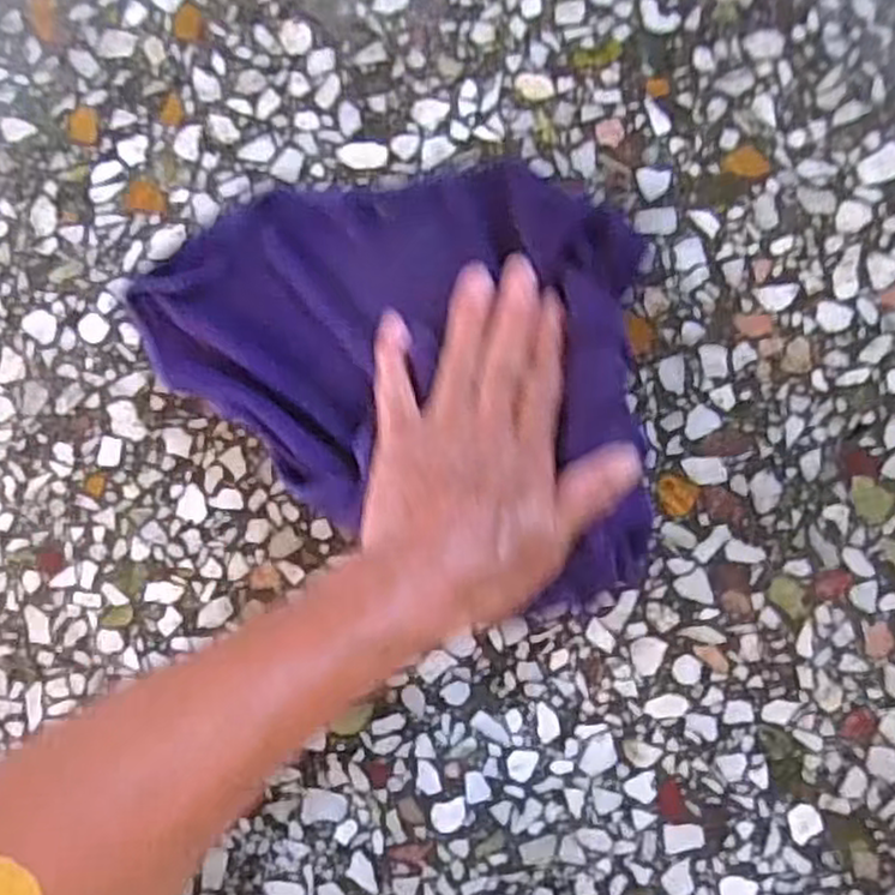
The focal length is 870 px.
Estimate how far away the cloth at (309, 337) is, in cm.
41.0
